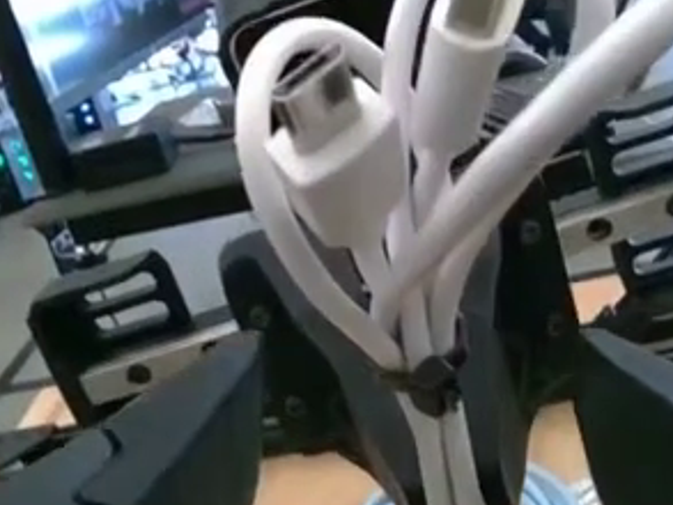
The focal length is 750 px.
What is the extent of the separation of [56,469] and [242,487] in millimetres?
31

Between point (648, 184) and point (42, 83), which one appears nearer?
point (648, 184)

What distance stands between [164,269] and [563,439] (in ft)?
1.390

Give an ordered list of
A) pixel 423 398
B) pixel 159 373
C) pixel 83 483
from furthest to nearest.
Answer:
pixel 159 373, pixel 423 398, pixel 83 483

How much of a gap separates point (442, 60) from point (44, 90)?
85.6 centimetres

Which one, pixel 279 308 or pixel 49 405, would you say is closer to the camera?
pixel 279 308

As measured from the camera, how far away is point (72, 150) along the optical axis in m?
0.952

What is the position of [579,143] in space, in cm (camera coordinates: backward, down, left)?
(-18.4, -2.7, -6.1)

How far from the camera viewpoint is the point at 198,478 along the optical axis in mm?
75

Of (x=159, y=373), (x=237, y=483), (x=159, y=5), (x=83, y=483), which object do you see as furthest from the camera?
(x=159, y=5)

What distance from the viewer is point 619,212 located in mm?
181

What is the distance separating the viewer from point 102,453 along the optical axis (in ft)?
0.232

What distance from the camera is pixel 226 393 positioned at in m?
0.085

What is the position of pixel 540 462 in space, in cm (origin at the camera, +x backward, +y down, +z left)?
(-52.6, 14.8, -14.4)

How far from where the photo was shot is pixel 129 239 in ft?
3.164

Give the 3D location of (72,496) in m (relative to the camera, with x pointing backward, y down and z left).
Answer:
(-0.062, 0.020, 0.022)

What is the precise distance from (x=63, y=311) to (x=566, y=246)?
127 mm

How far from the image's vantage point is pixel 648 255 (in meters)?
0.197

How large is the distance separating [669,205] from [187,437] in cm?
15.1

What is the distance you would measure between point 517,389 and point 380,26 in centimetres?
9.3

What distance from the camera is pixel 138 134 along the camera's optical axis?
0.947 meters

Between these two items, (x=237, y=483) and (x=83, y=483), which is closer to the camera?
(x=83, y=483)

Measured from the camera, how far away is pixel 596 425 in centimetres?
9.8
